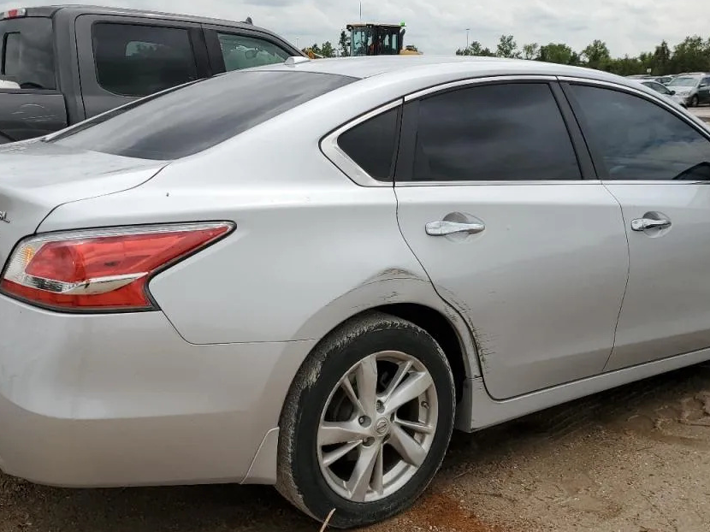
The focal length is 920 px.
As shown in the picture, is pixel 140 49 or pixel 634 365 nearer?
pixel 634 365

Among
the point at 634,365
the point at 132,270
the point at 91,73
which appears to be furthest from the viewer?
the point at 91,73

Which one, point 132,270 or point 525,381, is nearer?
point 132,270

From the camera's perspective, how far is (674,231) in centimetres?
385

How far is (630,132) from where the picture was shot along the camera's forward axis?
13.0 feet

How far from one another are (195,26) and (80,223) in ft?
15.3

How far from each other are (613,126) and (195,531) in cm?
235

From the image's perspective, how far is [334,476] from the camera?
9.80 feet

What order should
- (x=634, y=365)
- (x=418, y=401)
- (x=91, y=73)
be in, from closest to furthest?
(x=418, y=401)
(x=634, y=365)
(x=91, y=73)

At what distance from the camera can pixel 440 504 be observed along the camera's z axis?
3.34 m

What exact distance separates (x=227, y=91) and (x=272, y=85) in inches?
7.9

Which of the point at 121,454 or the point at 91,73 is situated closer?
the point at 121,454

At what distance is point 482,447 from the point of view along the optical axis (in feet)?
12.7

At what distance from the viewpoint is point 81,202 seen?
257cm

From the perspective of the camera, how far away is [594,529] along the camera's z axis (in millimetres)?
3137

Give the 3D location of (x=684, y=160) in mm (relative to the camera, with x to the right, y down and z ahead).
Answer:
(1489, -477, 4130)

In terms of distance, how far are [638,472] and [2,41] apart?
549cm

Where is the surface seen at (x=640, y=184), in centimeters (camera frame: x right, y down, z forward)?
(120, -34, 384)

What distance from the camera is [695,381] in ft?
15.5

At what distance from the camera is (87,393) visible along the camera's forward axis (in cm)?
249

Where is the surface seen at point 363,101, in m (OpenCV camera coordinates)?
(0.03, -0.56, 3.15)

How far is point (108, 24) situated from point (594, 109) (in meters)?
3.96

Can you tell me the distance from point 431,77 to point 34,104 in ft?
11.9
